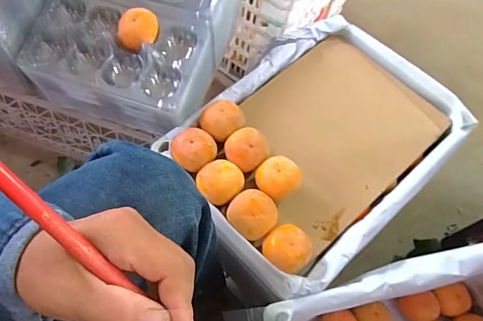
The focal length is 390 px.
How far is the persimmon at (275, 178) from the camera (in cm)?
53.4
